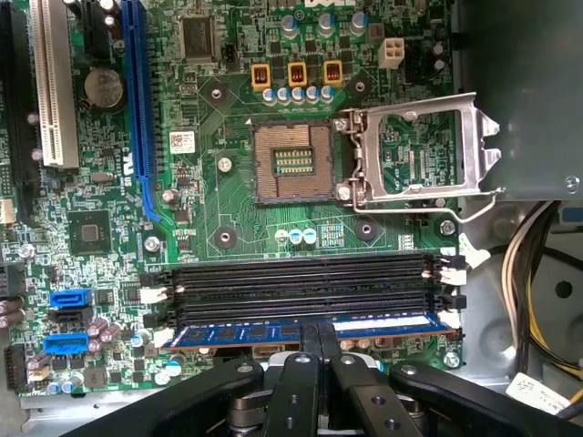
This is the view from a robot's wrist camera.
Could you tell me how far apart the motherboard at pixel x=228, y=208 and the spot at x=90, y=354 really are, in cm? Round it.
11 cm
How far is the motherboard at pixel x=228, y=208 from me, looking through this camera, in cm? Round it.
19 cm
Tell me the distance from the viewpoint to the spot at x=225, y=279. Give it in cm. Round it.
19 cm
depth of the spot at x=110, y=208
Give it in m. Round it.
0.19 m
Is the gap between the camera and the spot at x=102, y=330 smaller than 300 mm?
Yep
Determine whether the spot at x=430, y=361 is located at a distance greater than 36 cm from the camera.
Nope
